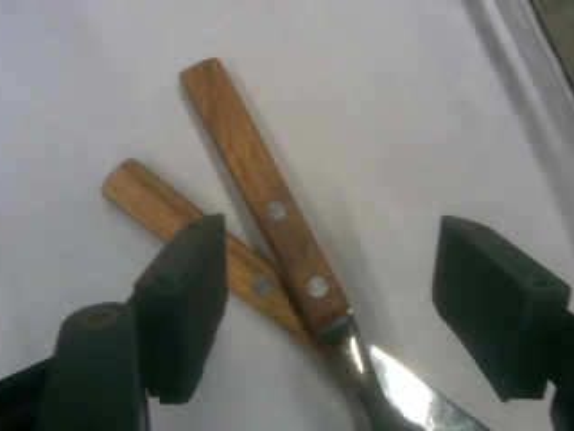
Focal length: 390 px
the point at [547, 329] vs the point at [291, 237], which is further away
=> The point at [291, 237]
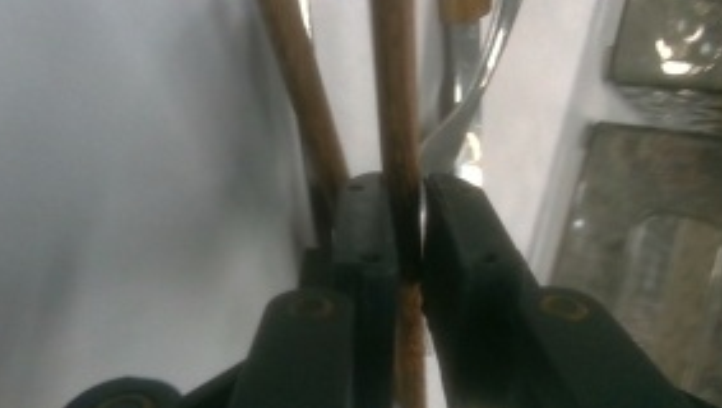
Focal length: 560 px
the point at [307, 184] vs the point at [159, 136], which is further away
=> The point at [307, 184]
